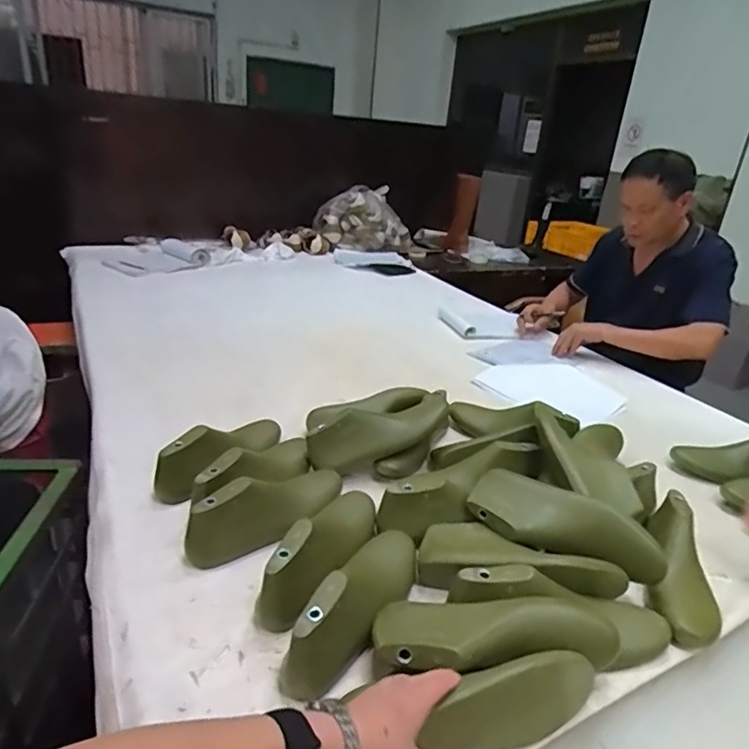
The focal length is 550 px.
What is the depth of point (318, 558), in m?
0.677
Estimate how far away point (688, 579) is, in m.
0.697
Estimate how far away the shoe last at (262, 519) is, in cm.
78.5
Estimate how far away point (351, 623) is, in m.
0.606
